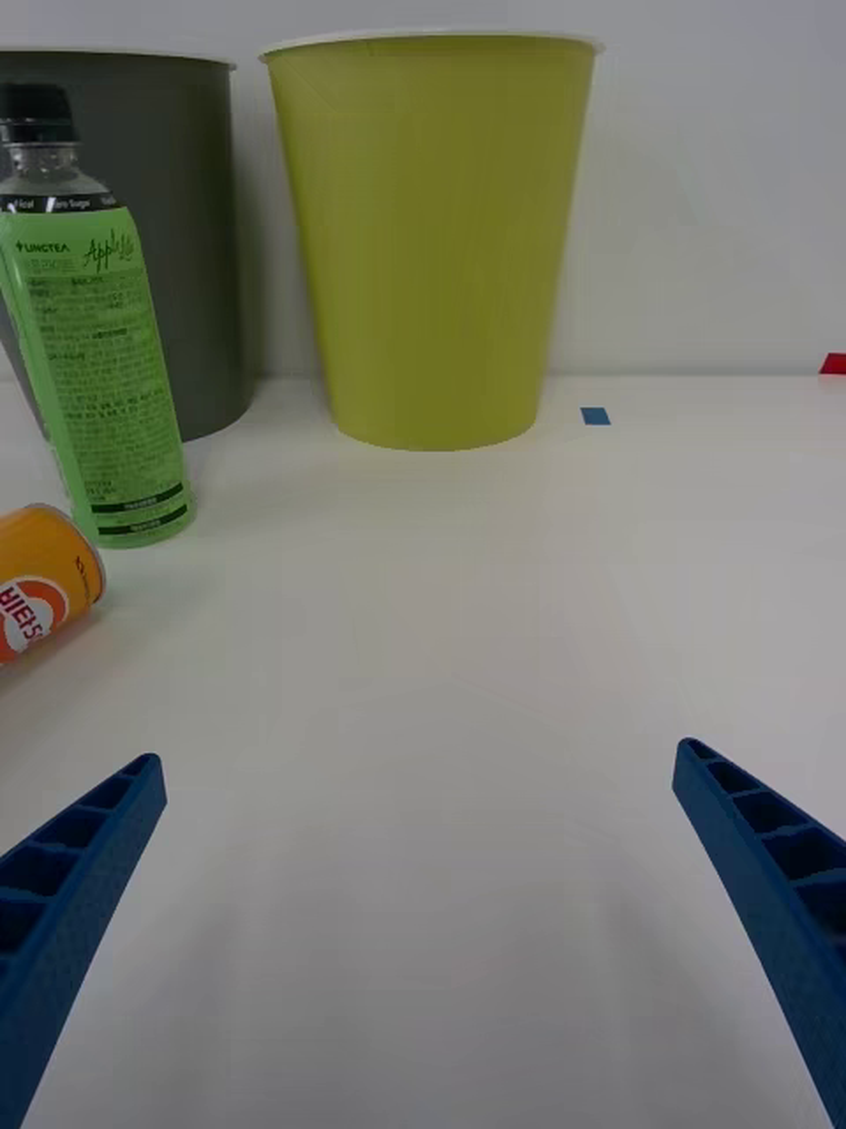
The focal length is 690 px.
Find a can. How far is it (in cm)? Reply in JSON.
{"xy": [39, 577], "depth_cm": 27.8}
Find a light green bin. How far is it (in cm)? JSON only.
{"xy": [434, 231], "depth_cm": 39.7}
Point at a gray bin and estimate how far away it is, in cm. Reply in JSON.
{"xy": [166, 212], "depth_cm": 42.1}
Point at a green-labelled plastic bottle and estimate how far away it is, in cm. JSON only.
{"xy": [92, 336], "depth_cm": 30.8}
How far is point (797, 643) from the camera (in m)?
0.296
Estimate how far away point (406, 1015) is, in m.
0.173
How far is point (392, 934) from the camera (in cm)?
19.1
